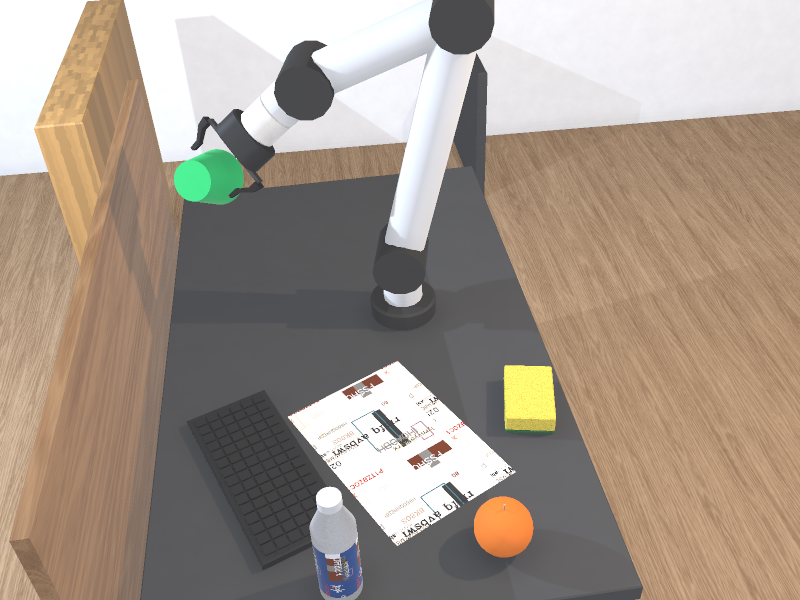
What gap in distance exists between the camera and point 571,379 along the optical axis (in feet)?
7.708

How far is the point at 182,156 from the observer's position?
3.368 meters

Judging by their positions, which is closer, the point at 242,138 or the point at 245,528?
the point at 245,528

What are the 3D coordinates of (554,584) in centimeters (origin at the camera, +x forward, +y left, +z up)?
(109.8, -19.7, -36.2)

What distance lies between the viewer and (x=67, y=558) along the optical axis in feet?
3.161

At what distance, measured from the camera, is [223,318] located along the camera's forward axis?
1539 mm

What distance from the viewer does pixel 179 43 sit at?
3.089 m

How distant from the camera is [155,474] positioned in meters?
1.265

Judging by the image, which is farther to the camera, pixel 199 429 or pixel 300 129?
pixel 300 129

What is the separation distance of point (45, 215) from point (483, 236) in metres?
2.017

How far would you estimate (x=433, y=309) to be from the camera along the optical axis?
1505mm

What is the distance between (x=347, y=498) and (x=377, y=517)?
0.055 m

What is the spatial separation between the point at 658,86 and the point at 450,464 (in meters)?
2.560

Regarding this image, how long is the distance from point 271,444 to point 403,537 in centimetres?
25.1

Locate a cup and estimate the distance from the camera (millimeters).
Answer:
(209, 177), 1344 millimeters

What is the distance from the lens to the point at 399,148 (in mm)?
3388

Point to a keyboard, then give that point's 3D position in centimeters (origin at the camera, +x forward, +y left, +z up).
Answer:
(261,475), at (123.4, 19.8, -25.1)

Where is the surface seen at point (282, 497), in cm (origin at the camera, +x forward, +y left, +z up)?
(120.3, 16.4, -27.6)

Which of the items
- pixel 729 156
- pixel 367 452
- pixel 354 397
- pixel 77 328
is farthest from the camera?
pixel 729 156
